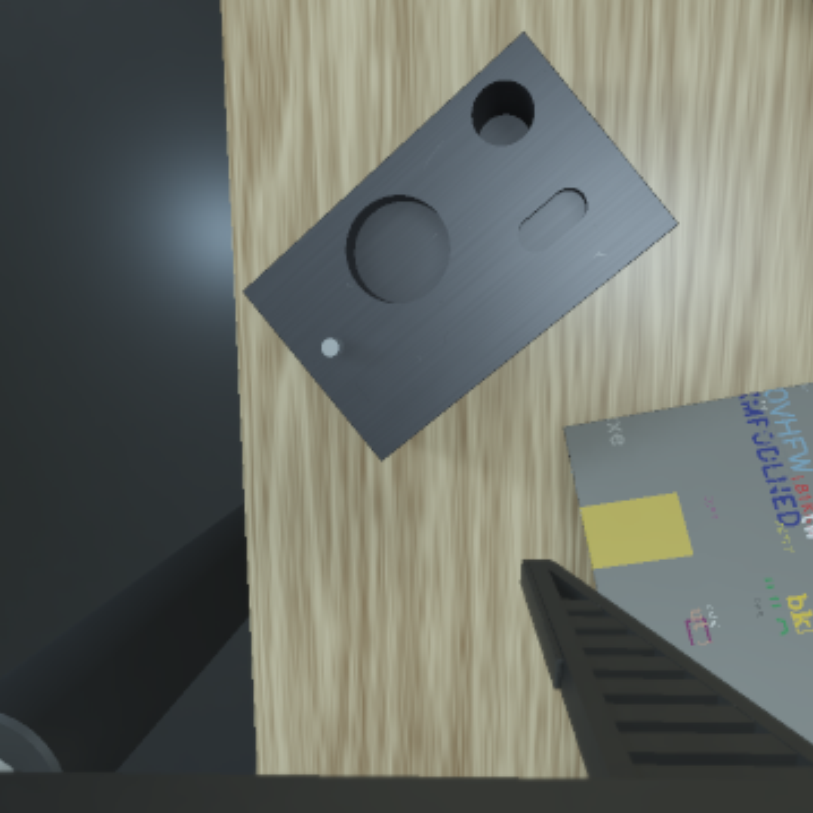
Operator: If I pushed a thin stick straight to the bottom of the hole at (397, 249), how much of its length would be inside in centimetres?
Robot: 1.5cm.
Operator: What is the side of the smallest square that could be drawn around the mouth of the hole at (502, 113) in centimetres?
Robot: 2.3cm.
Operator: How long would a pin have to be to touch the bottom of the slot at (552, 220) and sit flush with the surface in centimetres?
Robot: 0.7cm.
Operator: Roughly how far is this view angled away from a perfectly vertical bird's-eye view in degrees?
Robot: 12°.
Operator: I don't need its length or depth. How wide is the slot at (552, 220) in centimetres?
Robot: 1.3cm.
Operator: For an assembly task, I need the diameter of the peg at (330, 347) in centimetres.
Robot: 0.7cm.
